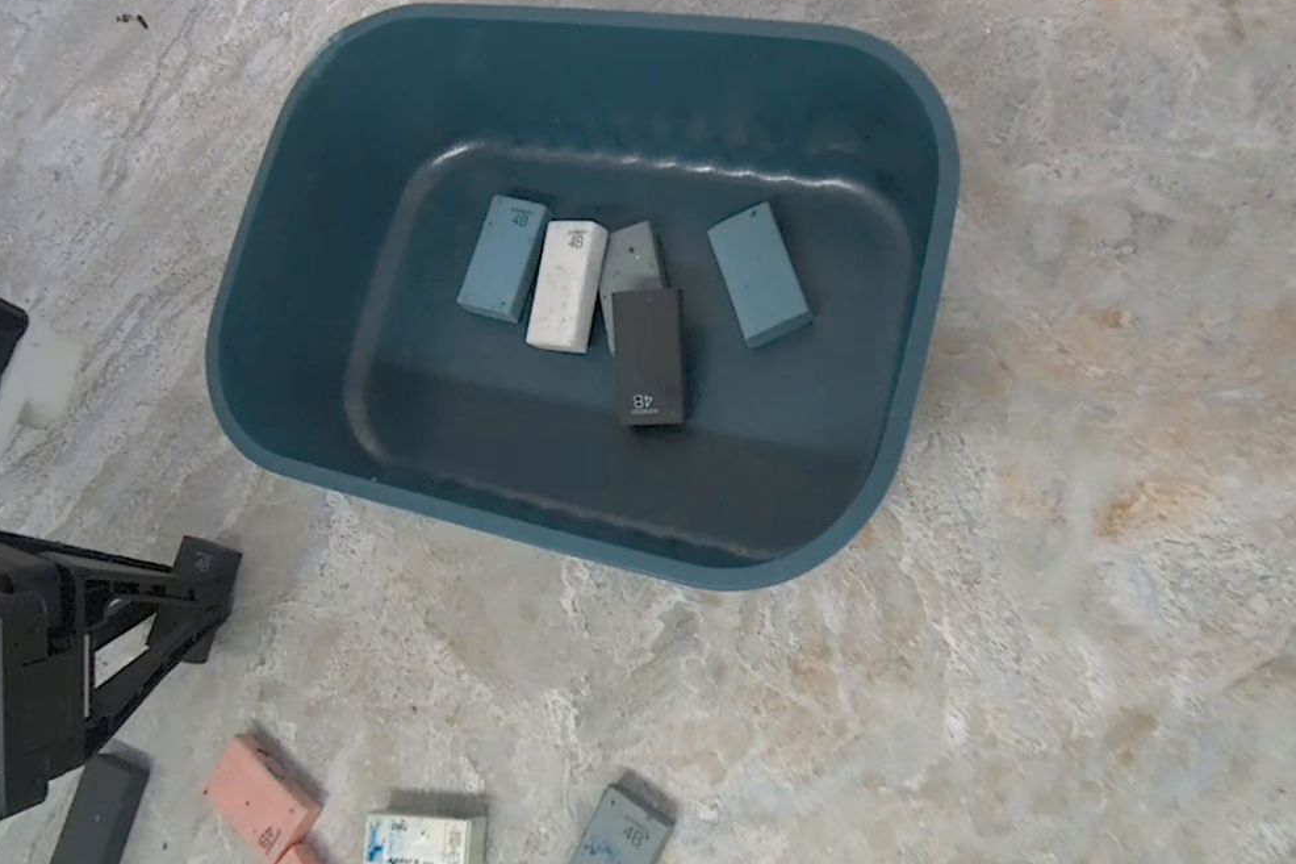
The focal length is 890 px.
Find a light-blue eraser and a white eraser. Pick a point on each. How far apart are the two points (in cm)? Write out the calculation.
Light-blue eraser: pixel (748, 241), depth ≈ 32.0 cm
White eraser: pixel (573, 247), depth ≈ 32.9 cm
Difference in the image plane ≈ 6.4 cm
Depth difference = 32.9 − 32.0 = 0.9 cm
Straight-line distance = √(difference in the image plane² + depth difference²) = √(6.4² + 0.9²) = 6.5 cm
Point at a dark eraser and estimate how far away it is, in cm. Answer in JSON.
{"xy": [117, 817], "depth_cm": 34.8}
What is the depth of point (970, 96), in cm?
32.3
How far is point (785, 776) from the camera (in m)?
0.291
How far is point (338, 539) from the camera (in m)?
0.355
